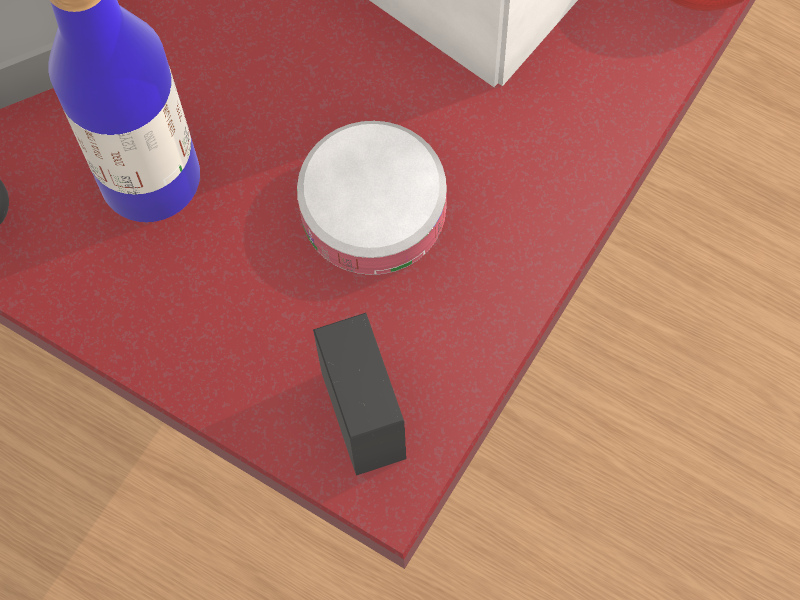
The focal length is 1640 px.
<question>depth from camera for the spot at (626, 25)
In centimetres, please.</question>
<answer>100.3</answer>
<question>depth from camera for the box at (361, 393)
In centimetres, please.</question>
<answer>84.5</answer>
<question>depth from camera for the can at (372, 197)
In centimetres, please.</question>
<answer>92.8</answer>
